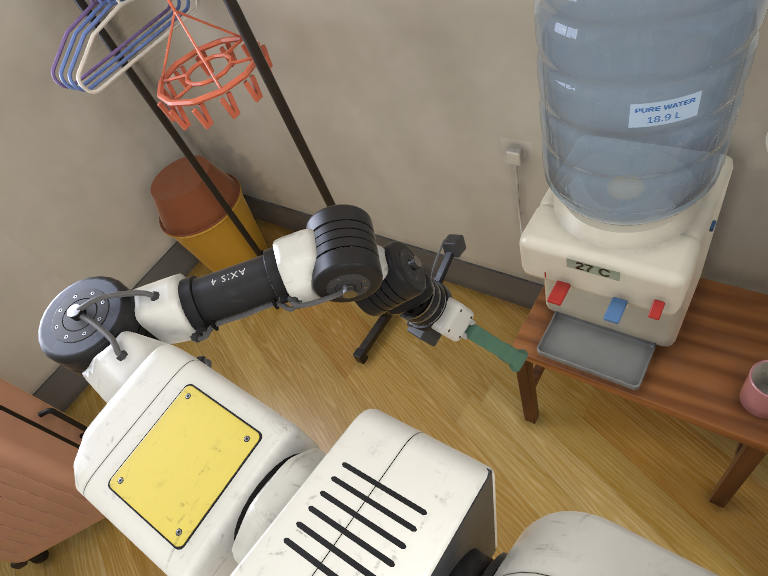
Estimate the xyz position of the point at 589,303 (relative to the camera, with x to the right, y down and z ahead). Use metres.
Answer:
(0.442, 0.033, 1.141)

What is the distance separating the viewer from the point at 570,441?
4.853 feet

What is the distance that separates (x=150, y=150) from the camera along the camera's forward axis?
2051 mm

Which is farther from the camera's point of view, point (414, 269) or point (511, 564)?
point (414, 269)

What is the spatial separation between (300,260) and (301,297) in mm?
44

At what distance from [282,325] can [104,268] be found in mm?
722

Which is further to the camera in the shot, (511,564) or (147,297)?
(147,297)

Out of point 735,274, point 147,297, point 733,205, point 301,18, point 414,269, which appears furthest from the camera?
point 301,18

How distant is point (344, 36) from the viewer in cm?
127.1

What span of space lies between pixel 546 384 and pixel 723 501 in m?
0.511

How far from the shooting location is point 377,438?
405mm

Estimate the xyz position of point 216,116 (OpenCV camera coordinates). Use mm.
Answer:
(-605, -620, 1919)

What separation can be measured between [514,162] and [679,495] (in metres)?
0.926

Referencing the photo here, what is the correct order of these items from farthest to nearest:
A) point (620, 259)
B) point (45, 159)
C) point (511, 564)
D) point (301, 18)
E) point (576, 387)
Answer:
point (45, 159) > point (576, 387) > point (301, 18) > point (620, 259) > point (511, 564)

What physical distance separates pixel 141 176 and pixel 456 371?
4.616 ft

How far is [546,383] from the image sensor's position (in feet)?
5.242

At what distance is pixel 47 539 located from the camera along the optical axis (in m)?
1.590

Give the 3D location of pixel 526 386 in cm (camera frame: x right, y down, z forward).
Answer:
(36.4, 25.2, 135.6)

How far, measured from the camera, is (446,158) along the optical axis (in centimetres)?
141.6

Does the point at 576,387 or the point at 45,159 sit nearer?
the point at 576,387

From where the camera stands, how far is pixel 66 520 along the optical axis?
5.136 feet

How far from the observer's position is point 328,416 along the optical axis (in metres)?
1.736

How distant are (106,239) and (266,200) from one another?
63.2 centimetres
